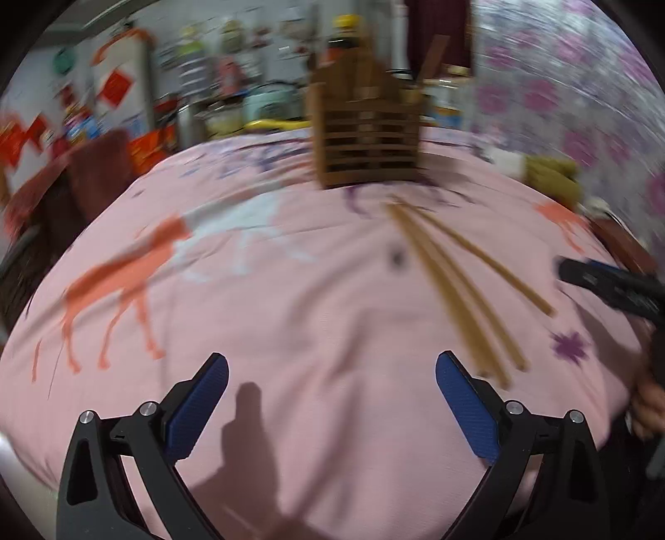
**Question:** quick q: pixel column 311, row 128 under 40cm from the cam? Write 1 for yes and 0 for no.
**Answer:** 1

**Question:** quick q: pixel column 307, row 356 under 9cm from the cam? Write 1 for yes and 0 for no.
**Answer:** 0

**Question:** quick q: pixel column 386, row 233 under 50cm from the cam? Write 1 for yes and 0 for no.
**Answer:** 1

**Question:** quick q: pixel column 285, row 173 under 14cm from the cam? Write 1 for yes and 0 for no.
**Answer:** 0

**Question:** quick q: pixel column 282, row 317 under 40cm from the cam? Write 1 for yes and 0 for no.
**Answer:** 1

